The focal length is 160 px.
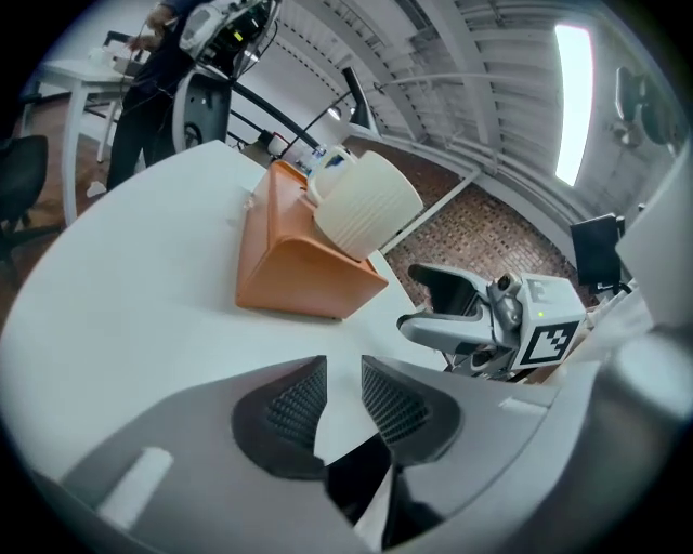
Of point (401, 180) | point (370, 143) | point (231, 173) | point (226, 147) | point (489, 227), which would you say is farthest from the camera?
point (370, 143)

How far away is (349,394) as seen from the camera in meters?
0.150

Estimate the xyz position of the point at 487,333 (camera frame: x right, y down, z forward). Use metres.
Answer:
(0.132, 0.054, 0.121)

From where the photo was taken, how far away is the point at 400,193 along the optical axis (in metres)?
0.141

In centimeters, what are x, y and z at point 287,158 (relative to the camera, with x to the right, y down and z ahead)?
(-28.4, -56.7, 66.4)

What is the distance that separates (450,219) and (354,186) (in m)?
2.624

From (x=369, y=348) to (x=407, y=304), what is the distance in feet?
1.291

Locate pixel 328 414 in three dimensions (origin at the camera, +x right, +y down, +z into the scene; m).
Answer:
(-0.016, 0.123, 0.119)

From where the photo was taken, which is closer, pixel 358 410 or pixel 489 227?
pixel 358 410

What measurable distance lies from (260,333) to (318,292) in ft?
0.212

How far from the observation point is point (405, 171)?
298.6 centimetres

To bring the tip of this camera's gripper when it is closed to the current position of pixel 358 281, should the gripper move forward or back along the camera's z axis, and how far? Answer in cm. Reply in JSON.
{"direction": "forward", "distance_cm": 5.7}

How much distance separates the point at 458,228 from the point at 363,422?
2.600 meters

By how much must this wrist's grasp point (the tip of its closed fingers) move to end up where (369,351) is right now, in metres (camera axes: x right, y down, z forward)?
(0.026, 0.057, 0.117)

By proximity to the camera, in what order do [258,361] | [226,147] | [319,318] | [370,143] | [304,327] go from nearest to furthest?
[258,361]
[304,327]
[319,318]
[226,147]
[370,143]

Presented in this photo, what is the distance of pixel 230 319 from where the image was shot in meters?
0.114

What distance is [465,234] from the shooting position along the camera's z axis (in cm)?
195.0

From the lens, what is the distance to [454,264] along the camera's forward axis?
6.403 feet

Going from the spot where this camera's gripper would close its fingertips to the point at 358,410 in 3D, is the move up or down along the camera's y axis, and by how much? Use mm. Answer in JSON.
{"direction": "down", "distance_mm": 88}

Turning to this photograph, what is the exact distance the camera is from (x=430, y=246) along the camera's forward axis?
2.244 meters

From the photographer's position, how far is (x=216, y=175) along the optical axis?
20.7 cm

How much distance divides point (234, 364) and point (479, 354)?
0.230 meters

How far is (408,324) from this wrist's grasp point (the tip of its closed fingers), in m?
0.057

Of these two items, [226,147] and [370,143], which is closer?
[226,147]

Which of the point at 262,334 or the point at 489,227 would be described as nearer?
the point at 262,334

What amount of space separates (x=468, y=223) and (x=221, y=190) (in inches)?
104.84

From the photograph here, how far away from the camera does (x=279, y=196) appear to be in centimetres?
15.7
